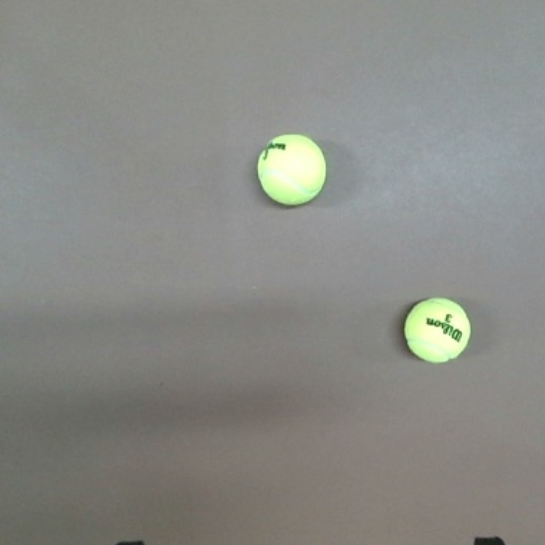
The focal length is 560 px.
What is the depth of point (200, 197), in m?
0.59
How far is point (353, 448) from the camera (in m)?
0.65
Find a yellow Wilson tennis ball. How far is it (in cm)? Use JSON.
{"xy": [291, 161], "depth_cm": 52.7}
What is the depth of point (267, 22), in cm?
55.6
